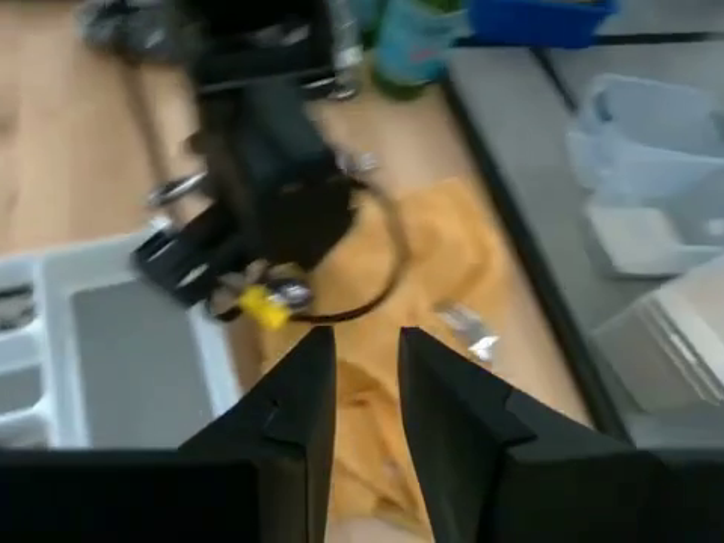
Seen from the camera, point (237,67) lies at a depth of 23.2 centimeters.
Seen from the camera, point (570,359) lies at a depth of 49.9 centimeters.
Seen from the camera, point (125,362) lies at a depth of 38.3 centimeters.
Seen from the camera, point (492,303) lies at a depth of 48.5 centimeters.
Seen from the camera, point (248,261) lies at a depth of 34.1 centimeters.
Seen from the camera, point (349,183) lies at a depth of 24.2 centimeters.
